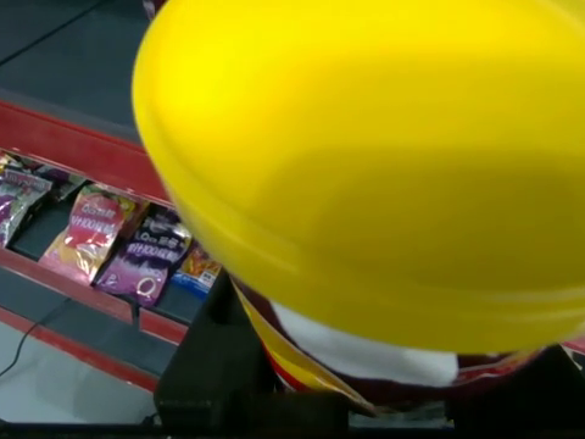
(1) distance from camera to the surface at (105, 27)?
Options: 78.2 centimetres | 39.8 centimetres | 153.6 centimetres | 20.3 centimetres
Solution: 39.8 centimetres
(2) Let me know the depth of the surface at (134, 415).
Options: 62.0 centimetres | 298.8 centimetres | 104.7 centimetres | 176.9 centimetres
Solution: 104.7 centimetres
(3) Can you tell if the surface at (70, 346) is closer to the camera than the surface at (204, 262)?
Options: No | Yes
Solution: No
